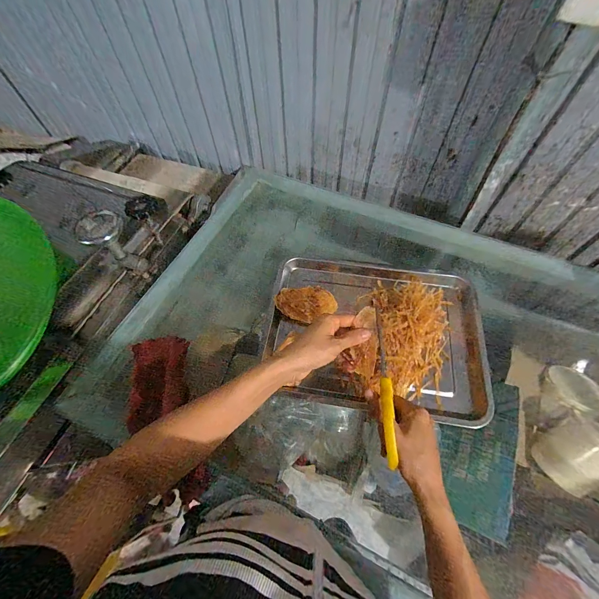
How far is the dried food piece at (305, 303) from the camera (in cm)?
55.7
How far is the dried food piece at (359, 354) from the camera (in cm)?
41.3
